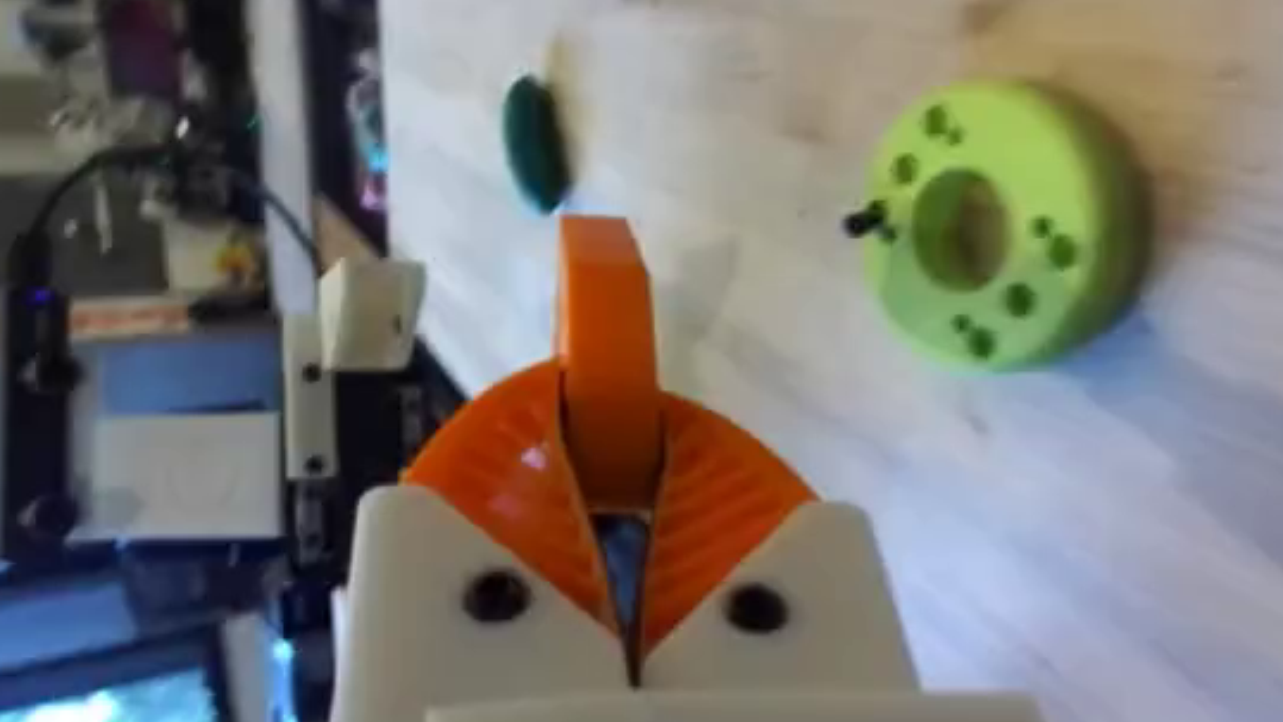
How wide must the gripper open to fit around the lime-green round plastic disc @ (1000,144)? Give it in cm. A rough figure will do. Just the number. 8
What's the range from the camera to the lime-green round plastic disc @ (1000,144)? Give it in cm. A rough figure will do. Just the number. 24
